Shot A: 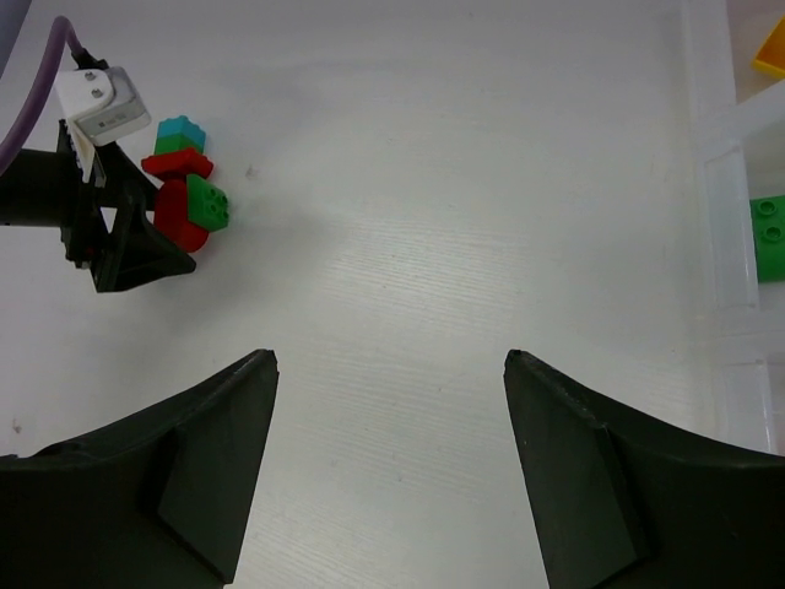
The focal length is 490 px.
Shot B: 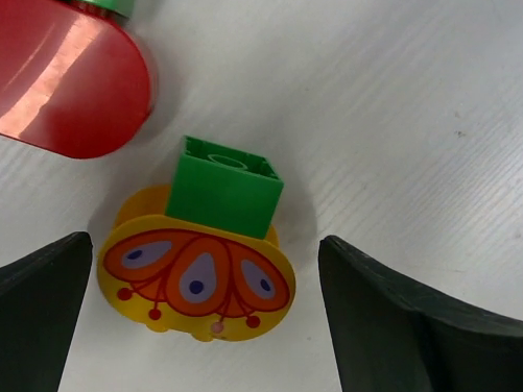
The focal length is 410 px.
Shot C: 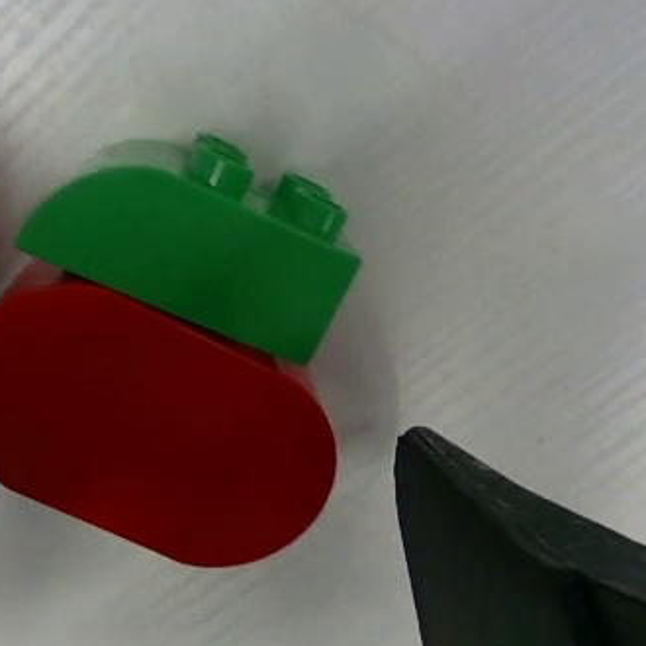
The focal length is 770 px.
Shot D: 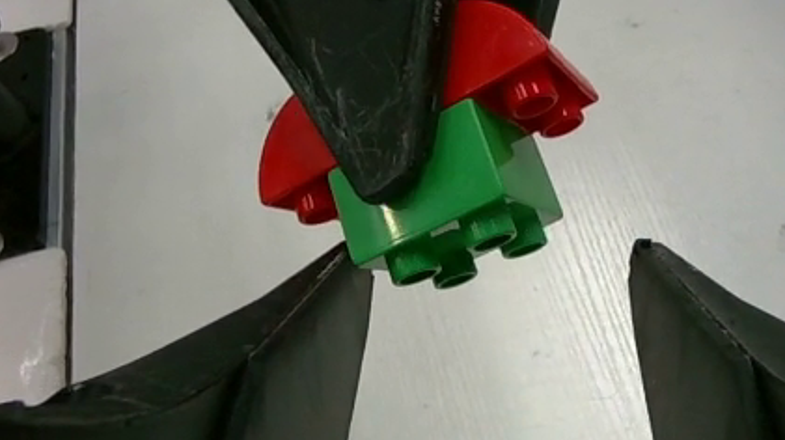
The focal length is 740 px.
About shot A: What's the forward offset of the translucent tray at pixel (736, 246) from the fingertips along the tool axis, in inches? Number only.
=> 4.4
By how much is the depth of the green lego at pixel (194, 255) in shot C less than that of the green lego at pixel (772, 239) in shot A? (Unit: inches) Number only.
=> 6.3
